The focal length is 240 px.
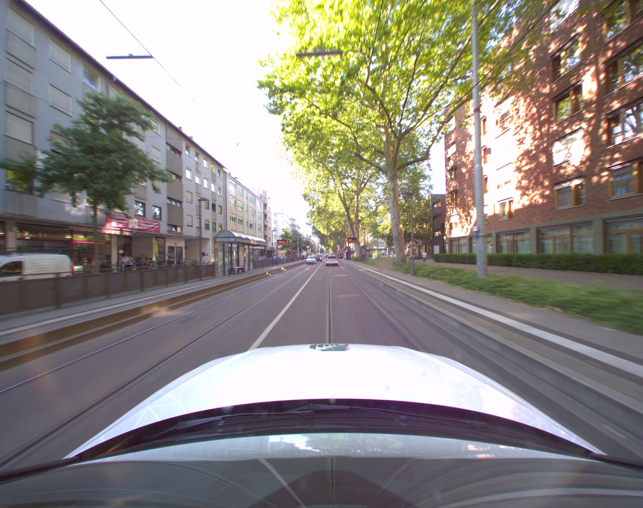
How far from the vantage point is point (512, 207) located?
2163 cm

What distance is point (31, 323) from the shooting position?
478 cm

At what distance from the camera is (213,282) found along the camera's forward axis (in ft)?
38.2

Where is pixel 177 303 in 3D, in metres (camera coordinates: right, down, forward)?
(-4.61, 1.55, 7.48)

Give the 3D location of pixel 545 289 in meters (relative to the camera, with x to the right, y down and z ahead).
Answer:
(5.14, 0.85, 5.62)

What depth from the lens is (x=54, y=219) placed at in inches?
568

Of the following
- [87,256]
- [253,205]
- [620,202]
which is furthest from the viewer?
[253,205]

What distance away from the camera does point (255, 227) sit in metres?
53.5

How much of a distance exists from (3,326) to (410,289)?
955cm

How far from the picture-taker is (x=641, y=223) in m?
12.8

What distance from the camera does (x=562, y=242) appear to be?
1707 centimetres

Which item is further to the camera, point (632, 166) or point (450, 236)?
point (450, 236)

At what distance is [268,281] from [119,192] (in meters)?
8.58

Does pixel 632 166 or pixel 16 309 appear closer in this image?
pixel 16 309

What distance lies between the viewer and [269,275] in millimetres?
18455

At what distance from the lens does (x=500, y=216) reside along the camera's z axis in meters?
22.9

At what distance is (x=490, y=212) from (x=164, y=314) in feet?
91.8

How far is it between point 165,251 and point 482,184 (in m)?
26.7

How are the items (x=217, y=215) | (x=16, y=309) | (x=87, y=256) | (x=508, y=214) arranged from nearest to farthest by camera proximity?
1. (x=16, y=309)
2. (x=87, y=256)
3. (x=508, y=214)
4. (x=217, y=215)

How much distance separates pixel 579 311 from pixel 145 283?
12.9 meters

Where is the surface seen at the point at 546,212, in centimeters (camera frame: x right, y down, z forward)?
(1653, -295, 1805)

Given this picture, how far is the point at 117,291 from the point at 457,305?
413 inches

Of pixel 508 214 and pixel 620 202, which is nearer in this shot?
pixel 620 202
